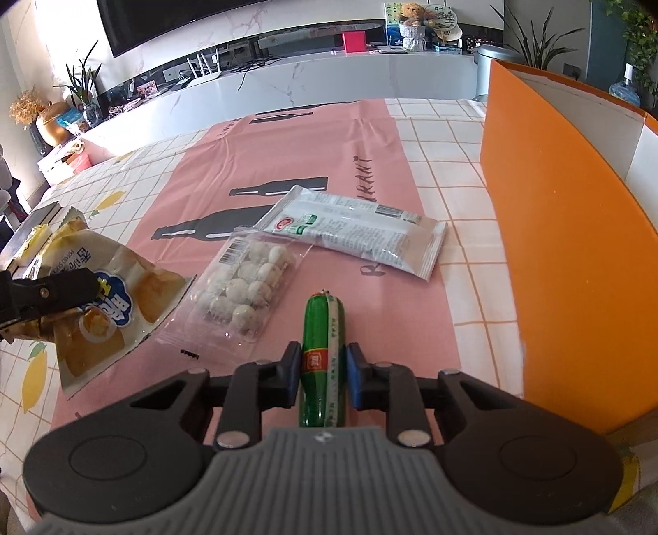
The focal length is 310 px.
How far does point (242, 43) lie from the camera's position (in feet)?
4.40

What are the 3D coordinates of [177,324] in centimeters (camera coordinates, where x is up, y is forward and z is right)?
(-3.2, 19.2, -10.0)

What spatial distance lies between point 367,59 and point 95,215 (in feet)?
4.73

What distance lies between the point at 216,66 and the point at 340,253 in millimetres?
1778

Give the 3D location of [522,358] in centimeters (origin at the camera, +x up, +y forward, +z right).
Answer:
(-4.7, 14.8, 11.4)

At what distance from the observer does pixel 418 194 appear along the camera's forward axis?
0.25 metres

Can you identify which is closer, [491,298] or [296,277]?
[491,298]

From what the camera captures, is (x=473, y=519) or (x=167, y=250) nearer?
(x=473, y=519)

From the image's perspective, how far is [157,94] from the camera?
141.9cm

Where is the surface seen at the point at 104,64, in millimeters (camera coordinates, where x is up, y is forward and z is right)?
(1408, 1258, -1459)

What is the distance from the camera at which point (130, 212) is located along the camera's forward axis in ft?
1.03

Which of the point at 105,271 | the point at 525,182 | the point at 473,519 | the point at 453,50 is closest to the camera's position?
the point at 473,519

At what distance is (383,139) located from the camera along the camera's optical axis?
32.7cm

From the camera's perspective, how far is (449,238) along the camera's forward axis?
0.21m

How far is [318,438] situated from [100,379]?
204 mm

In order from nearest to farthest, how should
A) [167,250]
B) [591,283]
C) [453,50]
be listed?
1. [591,283]
2. [167,250]
3. [453,50]

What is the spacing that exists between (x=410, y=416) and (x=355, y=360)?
0.145 feet

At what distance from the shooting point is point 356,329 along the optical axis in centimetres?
17.7

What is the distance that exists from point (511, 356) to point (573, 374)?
0.196 ft

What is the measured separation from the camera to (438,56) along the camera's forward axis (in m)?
1.19

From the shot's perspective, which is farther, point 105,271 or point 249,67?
point 249,67

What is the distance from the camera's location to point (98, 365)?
0.12 m

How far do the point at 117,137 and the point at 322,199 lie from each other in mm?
1979
